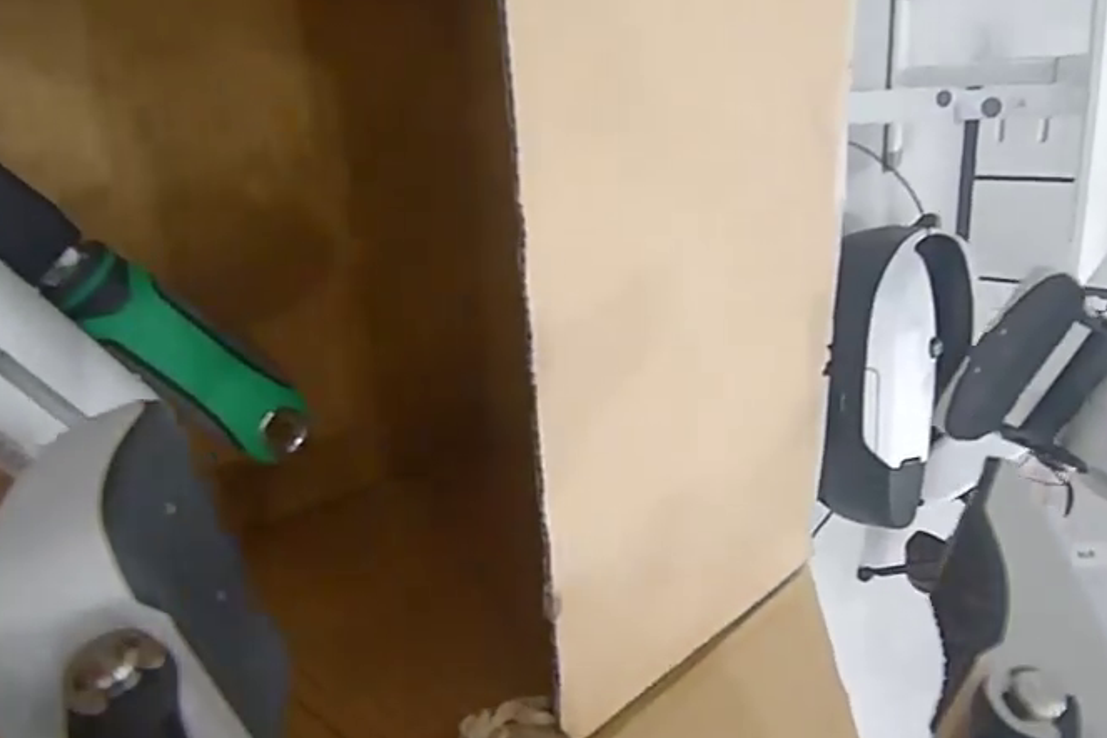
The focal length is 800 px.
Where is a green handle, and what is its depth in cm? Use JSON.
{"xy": [116, 299], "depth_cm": 20.9}
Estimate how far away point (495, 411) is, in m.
0.35
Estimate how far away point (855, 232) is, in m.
1.94
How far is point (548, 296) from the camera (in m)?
0.14
